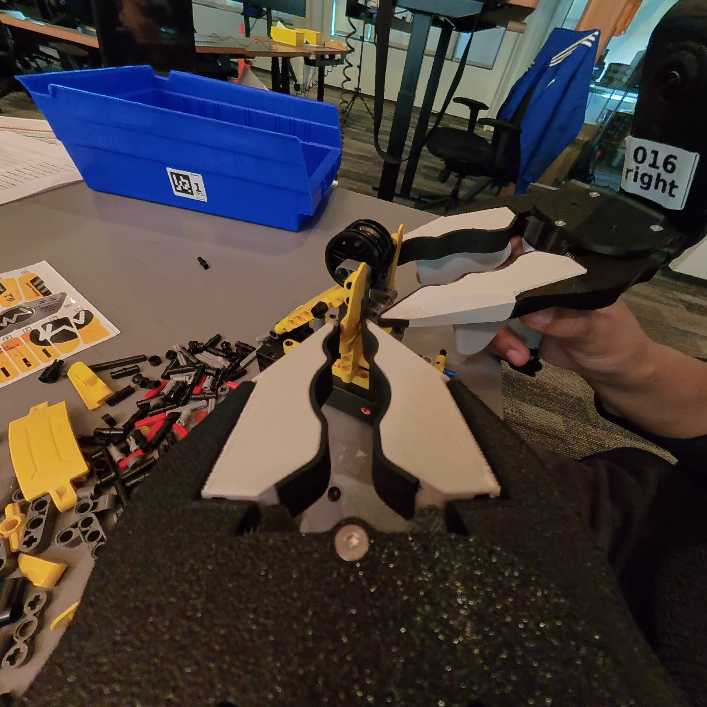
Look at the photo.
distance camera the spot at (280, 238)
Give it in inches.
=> 14.0 in
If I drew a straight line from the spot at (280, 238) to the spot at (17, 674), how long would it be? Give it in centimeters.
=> 35.8 cm
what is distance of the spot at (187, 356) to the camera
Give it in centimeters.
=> 21.5 cm
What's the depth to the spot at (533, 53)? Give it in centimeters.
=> 425.9 cm
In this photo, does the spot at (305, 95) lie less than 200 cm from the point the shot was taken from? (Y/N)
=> N
